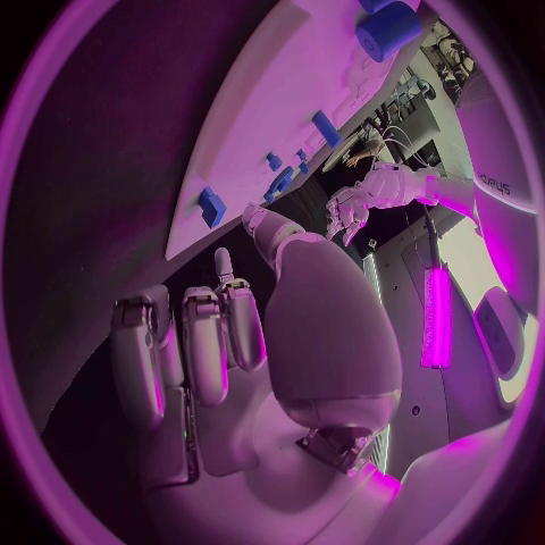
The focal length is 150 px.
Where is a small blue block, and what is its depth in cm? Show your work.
Position in the image: (212, 207)
Endpoints: (202, 216), (219, 198)
Size in pixels = sqrt((219 - 202)**2 + (216 - 198)**2) = 25 px
Physical size ~ 2.2 cm
Depth = focal length * physical size / size in pixels = 150 * 2.2 / 25 = 13.2 cm
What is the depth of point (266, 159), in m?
0.150
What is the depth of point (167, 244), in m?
0.149
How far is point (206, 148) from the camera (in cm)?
8.2
